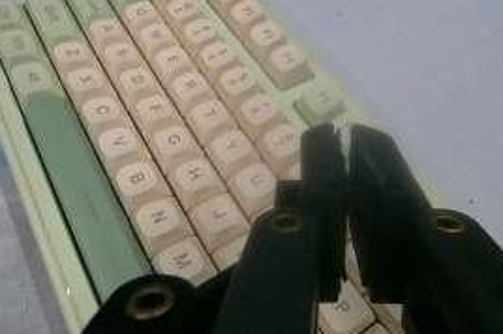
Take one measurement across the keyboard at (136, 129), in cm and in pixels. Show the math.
Real size ≈ 14.1 cm
Edge pixels: (14, 176), (319, 60)
Apparent size = √((319 − 14)² + (176 − 60)²) = 326 px
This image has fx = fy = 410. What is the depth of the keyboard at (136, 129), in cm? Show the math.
Depth = focal length × real size / apparent size = 410 × 14.1 / 326 = 17.7 cm
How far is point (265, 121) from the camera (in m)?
0.173
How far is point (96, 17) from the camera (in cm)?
20.2
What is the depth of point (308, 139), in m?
0.098
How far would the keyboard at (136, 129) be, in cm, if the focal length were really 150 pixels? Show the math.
Depth = focal length × real size / apparent size = 150 × 14.1 / 326 = 6.5 cm
